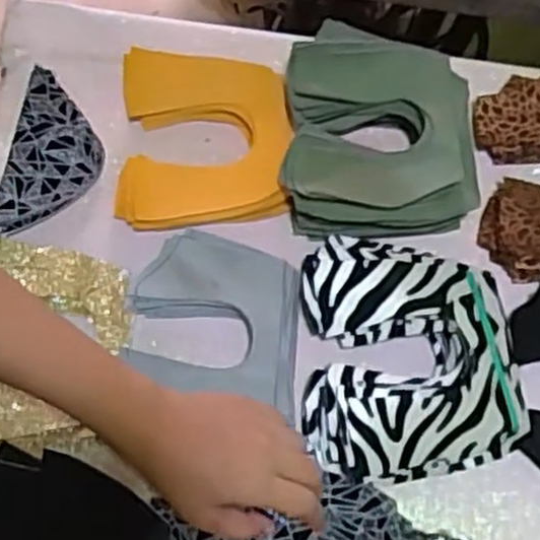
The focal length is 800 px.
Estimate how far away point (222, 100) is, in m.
0.643
